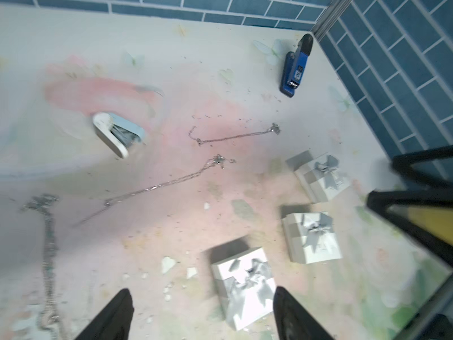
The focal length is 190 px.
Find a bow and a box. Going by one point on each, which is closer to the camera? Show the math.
Bow: at (333, 181), depth ≈ 35.5 cm
Box: at (243, 274), depth ≈ 25.3 cm
Compare the depths: 25.3 < 35.5
Closer: box
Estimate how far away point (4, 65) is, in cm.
27.9
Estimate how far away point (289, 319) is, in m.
0.07
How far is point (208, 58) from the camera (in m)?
0.42
